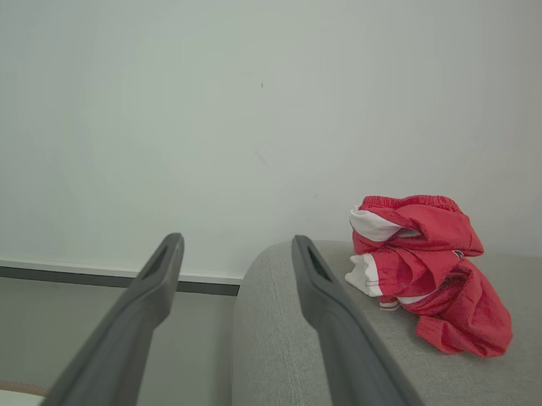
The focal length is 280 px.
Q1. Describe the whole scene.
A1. A crumpled red and white piece of clothing lies on a grey, fabric-covered surface in front of a plain pale wall. Two dark gripper fingers reach in from the bottom of the view. A dark strip runs along the base of the wall on the left.

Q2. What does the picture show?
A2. It shows a gripper near a grey padded surface with a bunched-up red and white garment on it.

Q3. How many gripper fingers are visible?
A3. Two fingers.

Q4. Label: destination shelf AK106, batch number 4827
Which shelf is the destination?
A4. The destination is shelf AK106.

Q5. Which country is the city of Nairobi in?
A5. Nairobi is in Kenya.

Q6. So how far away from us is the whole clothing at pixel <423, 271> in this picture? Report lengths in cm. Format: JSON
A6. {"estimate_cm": 28.8}

